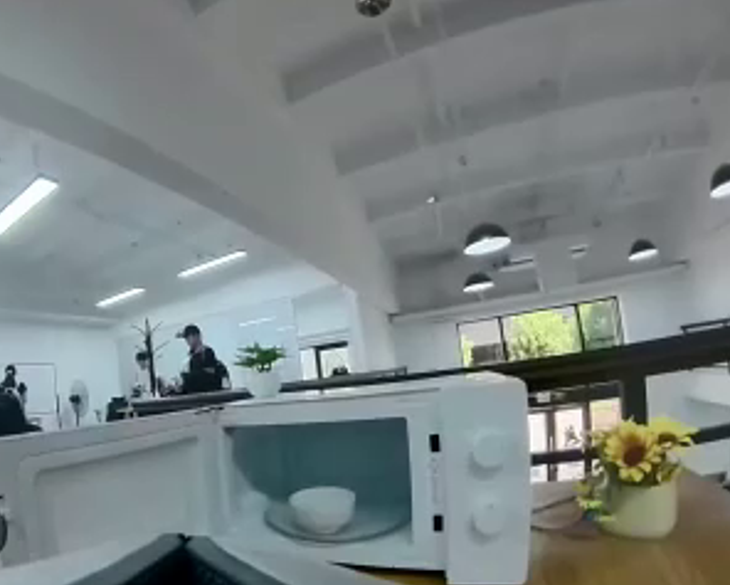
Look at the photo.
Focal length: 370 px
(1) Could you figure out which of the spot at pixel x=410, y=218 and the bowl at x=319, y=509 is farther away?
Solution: The spot at pixel x=410, y=218.
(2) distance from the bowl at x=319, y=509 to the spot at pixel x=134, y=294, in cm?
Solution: 640.4 cm.
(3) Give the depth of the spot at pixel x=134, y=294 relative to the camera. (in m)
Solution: 5.623 m.
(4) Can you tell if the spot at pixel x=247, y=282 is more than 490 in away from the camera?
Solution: No.
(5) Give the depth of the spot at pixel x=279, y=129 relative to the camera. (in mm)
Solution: 3309 mm.
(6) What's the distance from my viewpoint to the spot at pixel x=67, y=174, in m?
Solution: 3.091 m.
